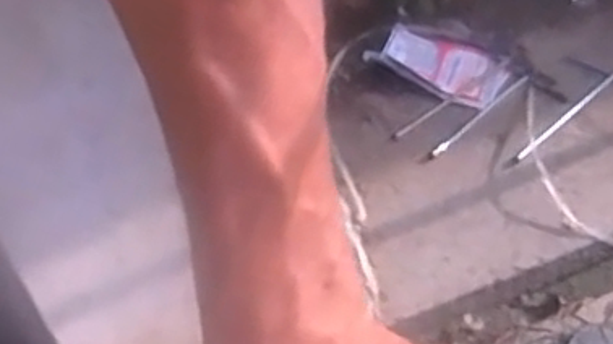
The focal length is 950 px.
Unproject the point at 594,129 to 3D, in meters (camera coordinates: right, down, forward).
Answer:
(0.475, -0.071, 1.560)

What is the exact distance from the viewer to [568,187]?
1.468 metres

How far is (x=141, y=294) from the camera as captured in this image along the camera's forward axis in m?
1.268

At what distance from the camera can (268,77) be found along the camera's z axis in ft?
1.033

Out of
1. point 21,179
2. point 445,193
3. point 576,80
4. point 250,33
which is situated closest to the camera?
point 250,33

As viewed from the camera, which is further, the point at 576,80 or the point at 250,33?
the point at 576,80

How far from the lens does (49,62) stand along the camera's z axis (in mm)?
1446

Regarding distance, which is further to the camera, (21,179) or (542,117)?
(542,117)

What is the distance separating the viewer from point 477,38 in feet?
5.666

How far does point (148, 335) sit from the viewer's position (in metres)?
1.233

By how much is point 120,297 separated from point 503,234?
1.843 ft

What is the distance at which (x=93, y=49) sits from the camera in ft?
4.800

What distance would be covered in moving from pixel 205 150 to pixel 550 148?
1280 mm

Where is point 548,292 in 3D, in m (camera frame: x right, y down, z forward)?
(0.353, 0.176, 1.383)

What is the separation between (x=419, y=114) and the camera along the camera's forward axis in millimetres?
1619

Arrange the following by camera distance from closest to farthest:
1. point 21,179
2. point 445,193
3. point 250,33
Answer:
1. point 250,33
2. point 21,179
3. point 445,193

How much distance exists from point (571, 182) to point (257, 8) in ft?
4.072

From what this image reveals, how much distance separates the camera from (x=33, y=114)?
140.5 centimetres

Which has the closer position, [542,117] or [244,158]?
[244,158]

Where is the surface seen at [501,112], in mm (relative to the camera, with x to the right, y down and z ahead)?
(334, -101, 1617)

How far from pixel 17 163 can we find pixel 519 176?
0.765m

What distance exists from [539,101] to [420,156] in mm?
252

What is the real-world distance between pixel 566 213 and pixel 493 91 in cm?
28.9
